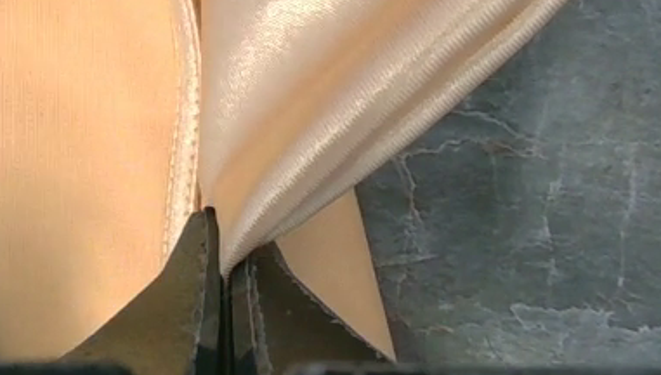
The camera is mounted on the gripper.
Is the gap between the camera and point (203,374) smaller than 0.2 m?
yes

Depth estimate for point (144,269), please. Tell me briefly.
Depth: 0.18 m.

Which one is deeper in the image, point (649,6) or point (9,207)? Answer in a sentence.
Point (9,207), it's more distant.

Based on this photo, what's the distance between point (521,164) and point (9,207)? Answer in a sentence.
The distance is about 0.12 m.

